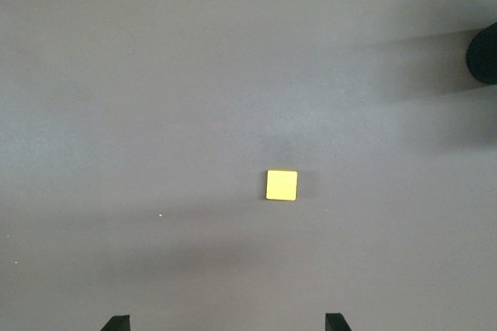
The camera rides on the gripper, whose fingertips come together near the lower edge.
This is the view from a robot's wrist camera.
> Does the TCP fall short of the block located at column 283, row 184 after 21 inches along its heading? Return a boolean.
false
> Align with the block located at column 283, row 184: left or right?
right
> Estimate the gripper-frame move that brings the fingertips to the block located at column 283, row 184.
right: 2.8 inches, up: 1.6 inches and forward: 15.8 inches
